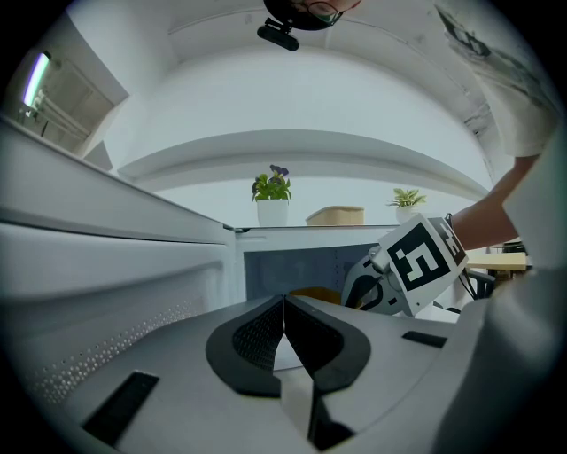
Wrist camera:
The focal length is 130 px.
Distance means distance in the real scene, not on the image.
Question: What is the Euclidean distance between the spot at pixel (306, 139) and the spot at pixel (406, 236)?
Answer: 64.9 centimeters

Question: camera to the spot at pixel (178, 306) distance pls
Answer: 7.0 centimeters

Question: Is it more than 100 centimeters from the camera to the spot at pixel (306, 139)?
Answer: no

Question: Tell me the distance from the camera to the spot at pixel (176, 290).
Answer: 7.1 centimeters

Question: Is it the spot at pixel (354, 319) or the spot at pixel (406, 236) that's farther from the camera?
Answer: the spot at pixel (406, 236)

